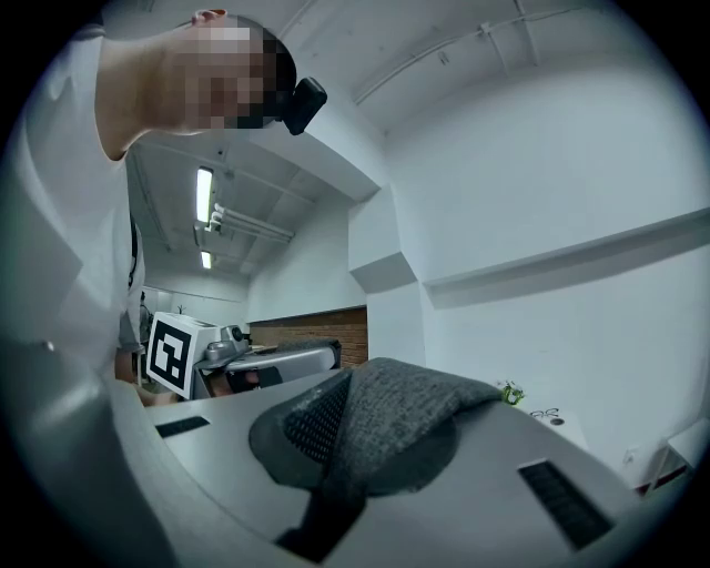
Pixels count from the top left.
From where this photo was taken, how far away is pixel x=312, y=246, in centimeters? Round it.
219 cm
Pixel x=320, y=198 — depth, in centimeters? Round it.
238 cm
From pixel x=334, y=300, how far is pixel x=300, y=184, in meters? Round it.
1.82 m
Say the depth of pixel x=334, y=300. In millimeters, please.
1611 mm
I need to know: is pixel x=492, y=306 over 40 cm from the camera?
yes
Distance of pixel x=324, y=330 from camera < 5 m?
yes
